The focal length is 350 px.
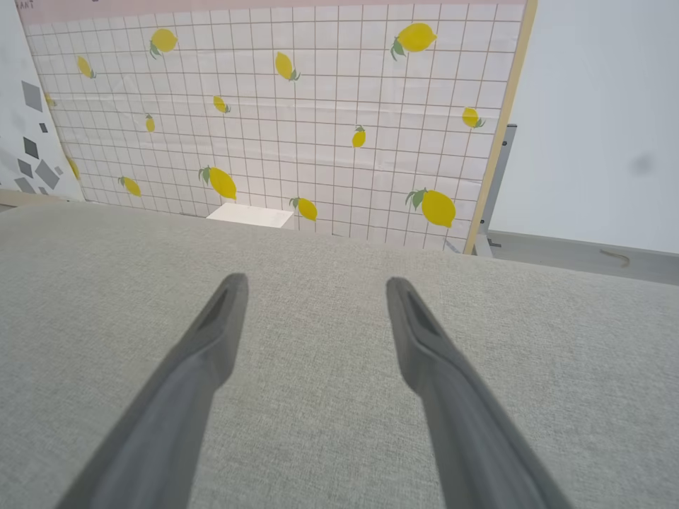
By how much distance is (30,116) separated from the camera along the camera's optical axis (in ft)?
3.147

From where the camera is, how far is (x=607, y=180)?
88.0cm

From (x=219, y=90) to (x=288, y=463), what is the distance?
849 mm

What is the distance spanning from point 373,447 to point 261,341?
0.336ft

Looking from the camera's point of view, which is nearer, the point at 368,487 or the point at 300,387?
the point at 368,487

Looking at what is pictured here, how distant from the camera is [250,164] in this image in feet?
2.939

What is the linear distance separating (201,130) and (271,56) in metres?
0.268

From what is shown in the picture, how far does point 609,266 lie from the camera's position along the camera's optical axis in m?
0.982

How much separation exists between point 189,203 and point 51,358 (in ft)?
2.798

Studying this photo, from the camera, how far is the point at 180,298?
283mm

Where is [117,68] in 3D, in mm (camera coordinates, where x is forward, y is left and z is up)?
(833, 571, 482)

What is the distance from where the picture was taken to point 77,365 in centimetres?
21.9

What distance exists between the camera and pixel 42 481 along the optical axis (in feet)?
0.524

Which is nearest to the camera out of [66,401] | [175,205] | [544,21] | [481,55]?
[66,401]

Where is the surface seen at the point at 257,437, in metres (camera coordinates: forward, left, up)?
(0.189, 0.046, -0.102)

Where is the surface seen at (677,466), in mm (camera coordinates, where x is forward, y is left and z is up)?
(192, -180, -113)

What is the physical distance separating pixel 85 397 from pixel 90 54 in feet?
3.285

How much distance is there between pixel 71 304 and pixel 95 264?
0.216 feet

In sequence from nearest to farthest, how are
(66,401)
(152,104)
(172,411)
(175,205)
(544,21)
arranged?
1. (172,411)
2. (66,401)
3. (544,21)
4. (152,104)
5. (175,205)

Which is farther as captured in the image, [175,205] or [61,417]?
[175,205]

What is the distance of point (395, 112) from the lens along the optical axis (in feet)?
2.475

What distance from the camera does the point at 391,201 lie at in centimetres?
85.9
